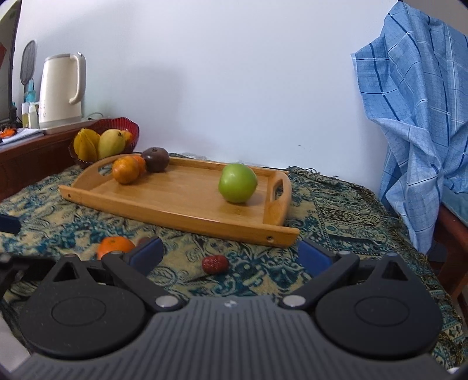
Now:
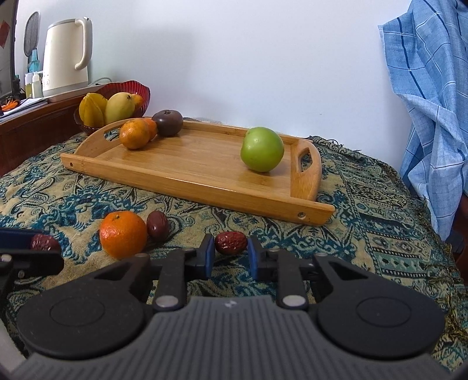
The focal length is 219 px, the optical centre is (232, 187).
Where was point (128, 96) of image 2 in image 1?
[119, 133]
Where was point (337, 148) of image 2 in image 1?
[315, 176]
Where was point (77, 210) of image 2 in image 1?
[76, 236]
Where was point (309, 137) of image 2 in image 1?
[287, 168]
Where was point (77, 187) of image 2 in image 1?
[75, 216]
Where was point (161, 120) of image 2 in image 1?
[149, 157]
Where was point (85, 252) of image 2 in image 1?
hidden
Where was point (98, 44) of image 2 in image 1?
[91, 79]
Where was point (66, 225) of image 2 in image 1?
[67, 248]
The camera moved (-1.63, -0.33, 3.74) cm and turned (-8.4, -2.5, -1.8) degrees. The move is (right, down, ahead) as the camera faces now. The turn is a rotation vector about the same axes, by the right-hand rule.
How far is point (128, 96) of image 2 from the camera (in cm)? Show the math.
Match in image 1: (119, 133)
Lens distortion: too large to triangulate
Depth by eye: about 43.4 cm
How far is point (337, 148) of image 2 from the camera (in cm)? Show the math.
Match in image 1: (315, 176)
Lens distortion: too large to triangulate
Depth by eye: about 46.6 cm
